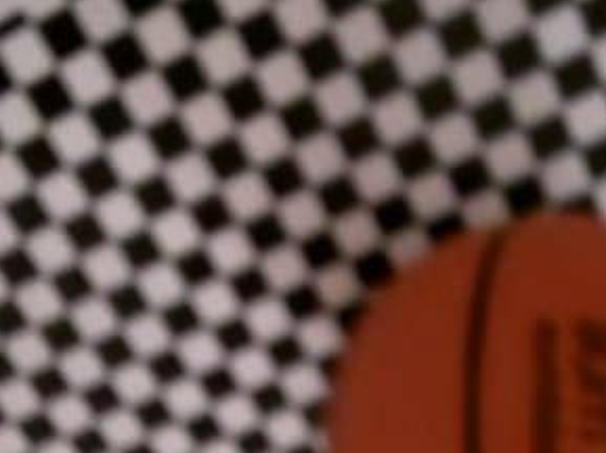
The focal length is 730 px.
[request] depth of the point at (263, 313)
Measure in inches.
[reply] 5.1 inches
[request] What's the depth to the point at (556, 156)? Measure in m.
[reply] 0.124 meters
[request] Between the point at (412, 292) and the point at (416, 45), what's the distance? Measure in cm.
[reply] 4.5 centimeters
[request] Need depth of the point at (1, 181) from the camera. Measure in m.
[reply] 0.119 meters
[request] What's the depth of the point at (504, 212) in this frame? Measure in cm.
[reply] 12.6 centimeters
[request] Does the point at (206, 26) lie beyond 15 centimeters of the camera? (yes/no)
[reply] no
